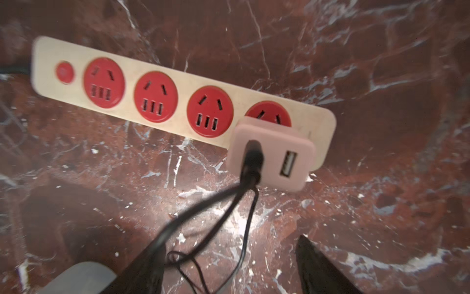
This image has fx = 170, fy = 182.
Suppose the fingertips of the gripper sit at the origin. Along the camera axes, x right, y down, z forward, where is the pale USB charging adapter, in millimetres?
28, -50, -18
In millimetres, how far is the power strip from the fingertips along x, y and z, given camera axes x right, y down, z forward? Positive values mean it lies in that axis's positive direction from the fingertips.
60, -70, 27
